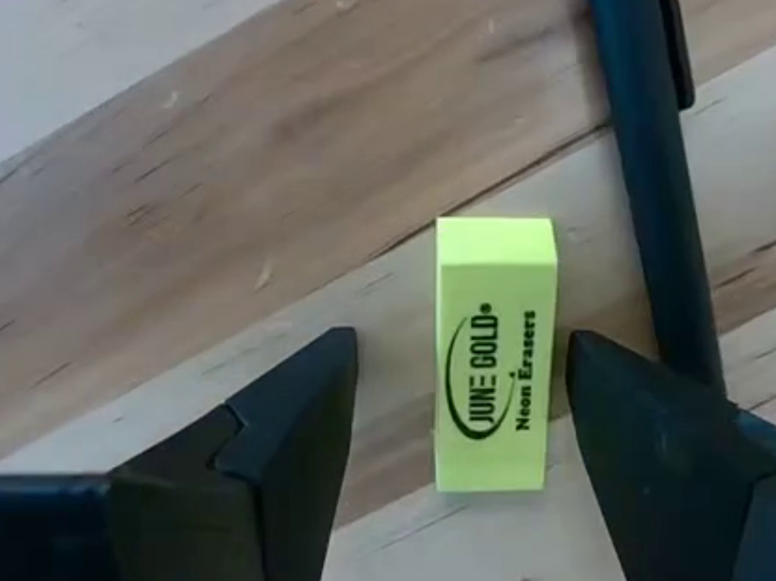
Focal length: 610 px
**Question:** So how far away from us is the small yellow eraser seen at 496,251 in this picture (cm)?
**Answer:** Around 8.8 cm.

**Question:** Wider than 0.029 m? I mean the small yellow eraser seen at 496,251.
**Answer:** No.

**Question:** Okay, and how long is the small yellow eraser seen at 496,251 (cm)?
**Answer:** It's about 4.4 cm long.

